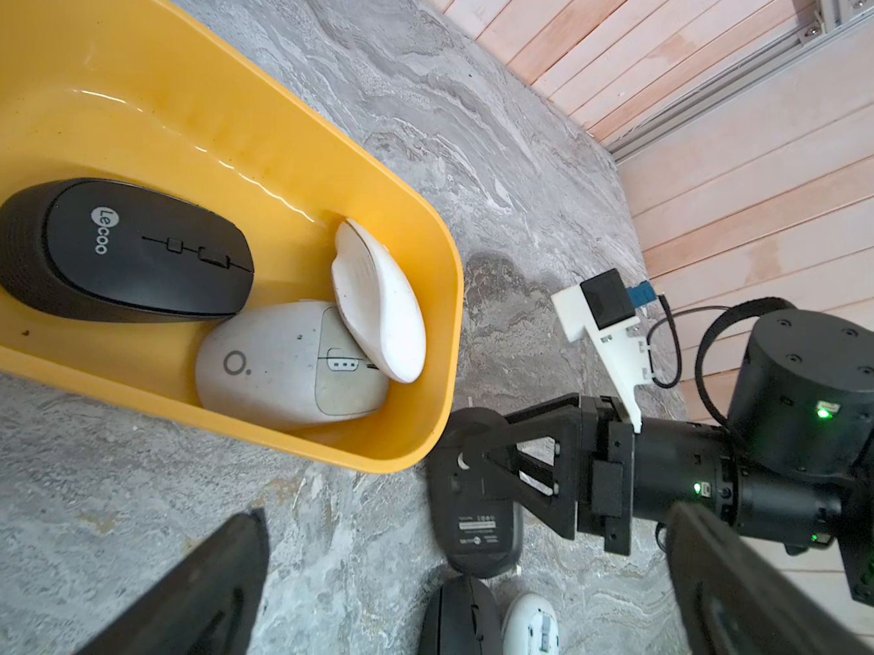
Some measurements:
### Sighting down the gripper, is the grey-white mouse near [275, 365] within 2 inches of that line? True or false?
false

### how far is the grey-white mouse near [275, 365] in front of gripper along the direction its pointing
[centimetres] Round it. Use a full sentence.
To be level with the grey-white mouse near [275, 365], the gripper must still advance 11 centimetres.

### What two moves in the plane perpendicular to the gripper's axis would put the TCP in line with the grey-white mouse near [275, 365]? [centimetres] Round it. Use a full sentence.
To line the gripper up with the grey-white mouse near [275, 365] in its own frame, it should move 9 centimetres left and 4 centimetres down.

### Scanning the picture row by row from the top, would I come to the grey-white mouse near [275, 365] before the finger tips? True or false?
True.

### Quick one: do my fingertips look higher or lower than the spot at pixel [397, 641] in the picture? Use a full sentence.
In the picture, the fingertips appear higher than the spot at pixel [397, 641].

